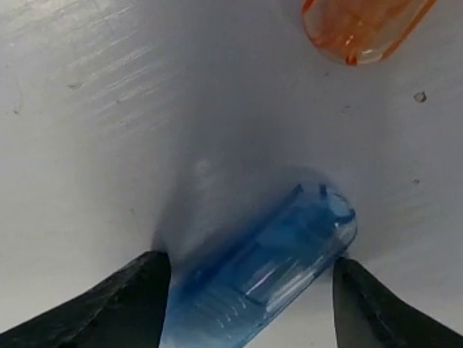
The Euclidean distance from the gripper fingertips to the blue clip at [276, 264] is 1.8 centimetres.
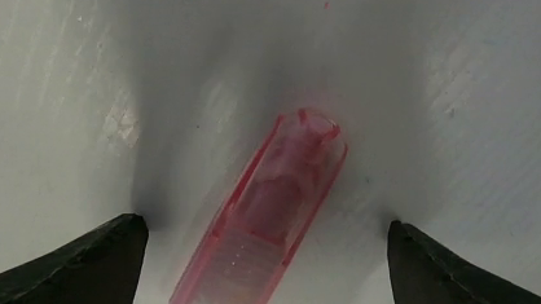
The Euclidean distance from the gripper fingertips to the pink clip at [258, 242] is 0.7 centimetres.
